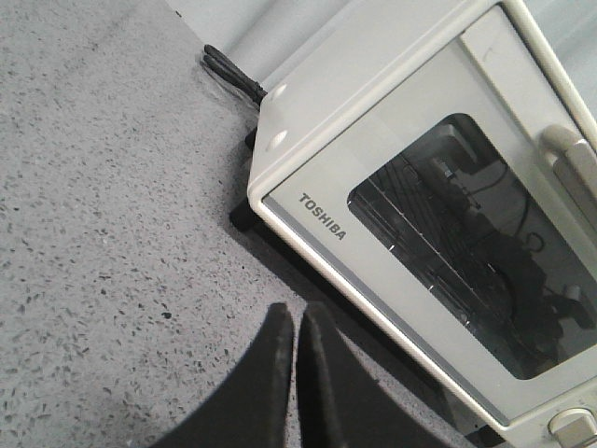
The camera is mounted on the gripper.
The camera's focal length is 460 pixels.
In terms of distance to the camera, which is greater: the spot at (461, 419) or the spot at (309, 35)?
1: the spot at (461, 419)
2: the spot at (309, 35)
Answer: 2: the spot at (309, 35)
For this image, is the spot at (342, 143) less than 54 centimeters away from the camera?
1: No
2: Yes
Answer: 2: Yes
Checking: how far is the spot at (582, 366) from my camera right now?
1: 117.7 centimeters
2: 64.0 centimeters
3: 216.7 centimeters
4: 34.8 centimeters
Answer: 4: 34.8 centimeters
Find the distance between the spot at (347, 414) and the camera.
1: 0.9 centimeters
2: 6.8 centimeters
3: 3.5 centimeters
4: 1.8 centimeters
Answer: 2: 6.8 centimeters
